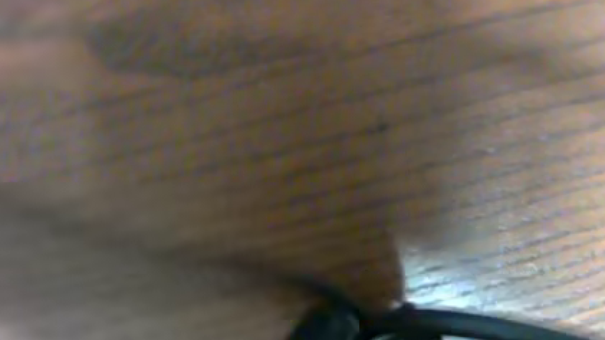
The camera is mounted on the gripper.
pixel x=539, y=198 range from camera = 9.2 cm.
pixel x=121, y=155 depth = 9.1 cm.
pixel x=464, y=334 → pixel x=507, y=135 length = 4.4 cm.
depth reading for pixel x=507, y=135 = 8.9 cm.
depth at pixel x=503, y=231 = 9.3 cm.
